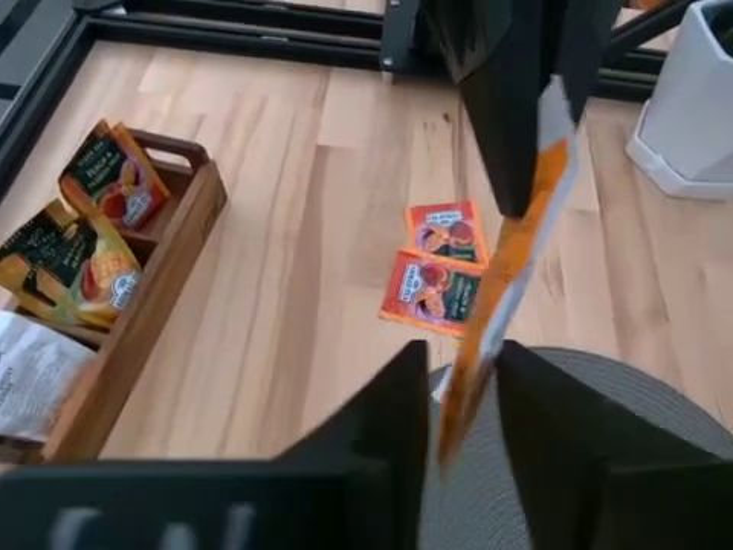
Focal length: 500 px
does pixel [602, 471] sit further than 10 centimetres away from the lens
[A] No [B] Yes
A
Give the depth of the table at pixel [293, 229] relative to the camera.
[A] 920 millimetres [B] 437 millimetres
B
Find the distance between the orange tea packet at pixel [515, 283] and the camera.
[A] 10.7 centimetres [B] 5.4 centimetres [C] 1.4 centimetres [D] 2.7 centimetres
A
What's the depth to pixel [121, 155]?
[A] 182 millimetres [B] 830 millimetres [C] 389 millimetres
C
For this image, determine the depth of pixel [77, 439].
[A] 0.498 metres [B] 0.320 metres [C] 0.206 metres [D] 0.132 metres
B
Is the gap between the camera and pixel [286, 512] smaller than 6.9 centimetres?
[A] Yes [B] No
A
